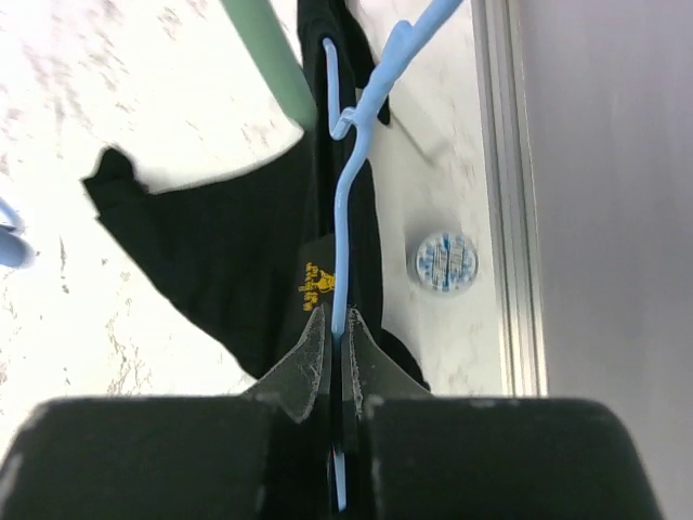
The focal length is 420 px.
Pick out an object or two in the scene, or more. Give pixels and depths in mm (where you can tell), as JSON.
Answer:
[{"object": "hanger", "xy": [344, 218]}, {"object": "small round white-and-blue disc", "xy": [446, 264], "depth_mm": 421}, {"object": "small yellow emblem", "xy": [316, 284]}]

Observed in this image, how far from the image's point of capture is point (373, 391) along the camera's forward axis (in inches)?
3.12

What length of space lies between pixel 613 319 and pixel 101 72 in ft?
2.07

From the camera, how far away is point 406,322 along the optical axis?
0.49 metres

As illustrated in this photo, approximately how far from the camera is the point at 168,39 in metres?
0.52

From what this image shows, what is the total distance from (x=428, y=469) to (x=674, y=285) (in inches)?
13.40

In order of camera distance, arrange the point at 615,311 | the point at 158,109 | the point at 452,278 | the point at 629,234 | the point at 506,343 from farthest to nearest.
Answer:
the point at 158,109 > the point at 506,343 > the point at 452,278 > the point at 615,311 > the point at 629,234

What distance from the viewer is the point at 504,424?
33 mm

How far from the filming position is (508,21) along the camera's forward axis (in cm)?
51.7

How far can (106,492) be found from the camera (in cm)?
3.0

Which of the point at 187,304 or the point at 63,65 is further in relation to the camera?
the point at 63,65

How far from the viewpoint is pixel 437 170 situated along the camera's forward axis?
1.633ft

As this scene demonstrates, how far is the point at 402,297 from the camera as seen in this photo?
0.49 metres

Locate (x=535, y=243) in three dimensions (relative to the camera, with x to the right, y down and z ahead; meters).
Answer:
(0.219, -0.020, 0.484)

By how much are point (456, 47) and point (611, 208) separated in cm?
27.8

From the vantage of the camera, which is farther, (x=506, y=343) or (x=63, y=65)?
(x=63, y=65)

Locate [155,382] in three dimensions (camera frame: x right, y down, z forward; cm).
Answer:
(-22.4, 14.4, 49.7)

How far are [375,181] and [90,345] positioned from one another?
1.288 ft
